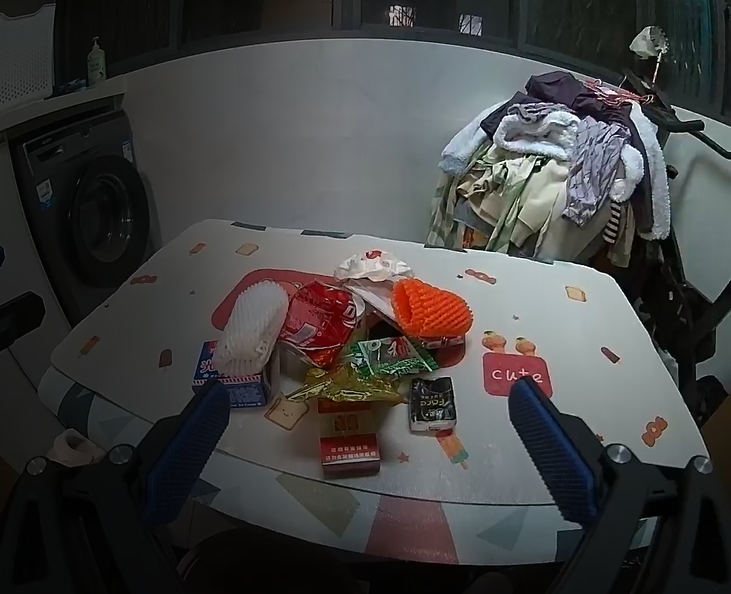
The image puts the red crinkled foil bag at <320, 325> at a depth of 16.7 in.
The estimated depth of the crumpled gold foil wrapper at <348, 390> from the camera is 12.9 in.
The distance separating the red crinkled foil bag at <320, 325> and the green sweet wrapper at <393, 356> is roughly 3.9 in.
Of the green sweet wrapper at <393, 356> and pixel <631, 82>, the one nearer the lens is the green sweet wrapper at <393, 356>.
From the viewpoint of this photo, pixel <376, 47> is 39.6 in away.
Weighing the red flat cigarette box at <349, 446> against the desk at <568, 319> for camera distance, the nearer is the red flat cigarette box.
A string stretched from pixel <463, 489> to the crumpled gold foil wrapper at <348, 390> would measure 6.0 in.
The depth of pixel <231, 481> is 11.8 in.
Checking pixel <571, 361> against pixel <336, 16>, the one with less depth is pixel <571, 361>.
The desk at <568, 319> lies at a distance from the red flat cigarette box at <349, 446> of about 16.3 in.
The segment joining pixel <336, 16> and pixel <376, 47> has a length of 10.5 in.
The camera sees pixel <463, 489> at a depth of 11.6 in.
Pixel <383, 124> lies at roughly 46.1 in from the camera.
